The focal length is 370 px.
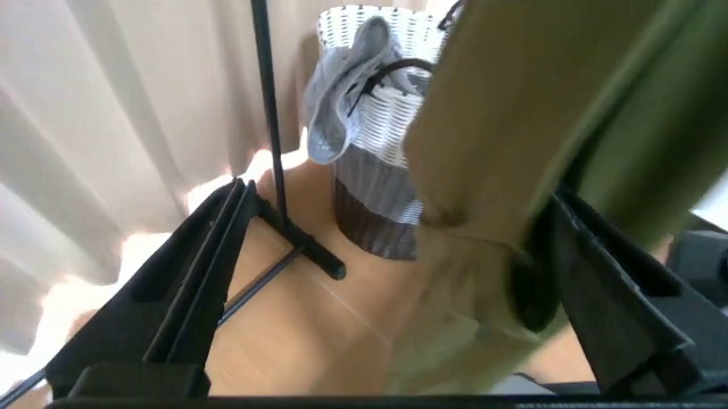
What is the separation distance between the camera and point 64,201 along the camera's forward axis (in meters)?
0.635

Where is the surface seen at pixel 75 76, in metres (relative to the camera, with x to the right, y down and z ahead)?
(-0.408, -0.183, 0.532)

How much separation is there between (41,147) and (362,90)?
0.504m

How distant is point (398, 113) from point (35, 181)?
0.579m

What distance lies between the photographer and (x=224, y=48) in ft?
2.356

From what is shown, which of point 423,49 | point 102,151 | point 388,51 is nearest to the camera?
point 388,51

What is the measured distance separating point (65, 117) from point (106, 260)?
1.075 ft

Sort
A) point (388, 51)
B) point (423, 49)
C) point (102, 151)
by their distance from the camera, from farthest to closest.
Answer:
point (423, 49) > point (102, 151) > point (388, 51)

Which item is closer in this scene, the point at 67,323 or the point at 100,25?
the point at 100,25

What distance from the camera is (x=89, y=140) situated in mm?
609

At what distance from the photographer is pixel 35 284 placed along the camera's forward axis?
699mm

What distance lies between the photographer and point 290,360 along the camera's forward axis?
75.4 centimetres

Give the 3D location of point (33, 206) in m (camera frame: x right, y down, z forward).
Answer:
(-0.508, 0.005, 0.576)

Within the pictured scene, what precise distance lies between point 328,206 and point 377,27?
22.12 inches

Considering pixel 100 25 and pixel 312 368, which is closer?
pixel 100 25

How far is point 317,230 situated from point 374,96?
456 millimetres

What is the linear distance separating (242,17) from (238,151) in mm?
324

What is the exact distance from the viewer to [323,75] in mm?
571

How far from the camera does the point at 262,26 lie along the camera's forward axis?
522 mm

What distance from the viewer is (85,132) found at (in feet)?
1.959

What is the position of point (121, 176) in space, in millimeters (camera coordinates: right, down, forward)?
(-444, -50, 690)

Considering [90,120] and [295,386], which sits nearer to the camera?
[90,120]

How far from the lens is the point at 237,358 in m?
0.747
